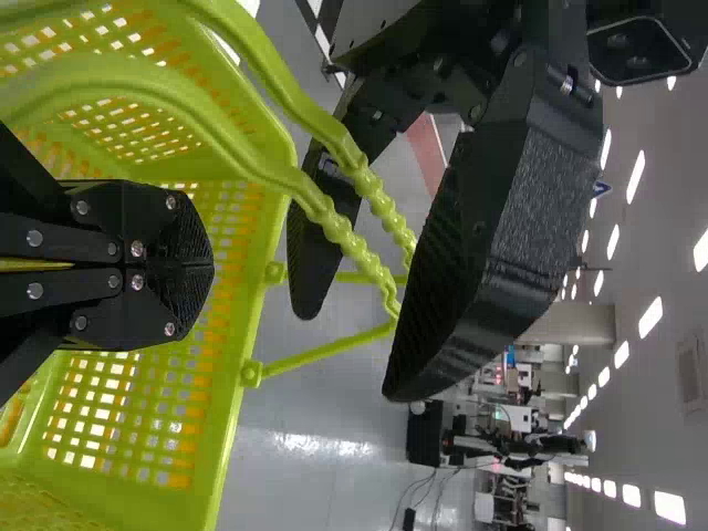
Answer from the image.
What's the depth of the point at (x=94, y=468) in this frame?

That's 33.8 centimetres.

From this vantage point, how far off is the point at (x=666, y=505)?

About 515.8 centimetres.

How far is it from the point at (x=94, y=468) over to the point at (x=666, y=505)?

Roughly 676.0 centimetres.

Camera distance of the point at (x=551, y=324)?

It's roughly 860.6 centimetres from the lens.

For the log: distance between the point at (x=285, y=153) and the point at (x=576, y=451)?

That's roughly 408.2 centimetres.

